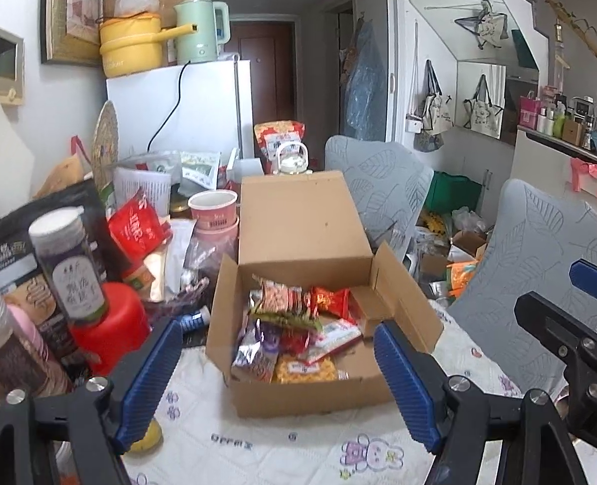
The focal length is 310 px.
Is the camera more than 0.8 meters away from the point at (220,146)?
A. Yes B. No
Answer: A
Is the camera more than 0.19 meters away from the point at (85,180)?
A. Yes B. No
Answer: A
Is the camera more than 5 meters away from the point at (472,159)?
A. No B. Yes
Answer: A
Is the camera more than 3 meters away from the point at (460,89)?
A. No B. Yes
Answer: A
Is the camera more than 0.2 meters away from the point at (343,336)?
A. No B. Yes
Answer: B
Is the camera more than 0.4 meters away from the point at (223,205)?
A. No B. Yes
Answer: B
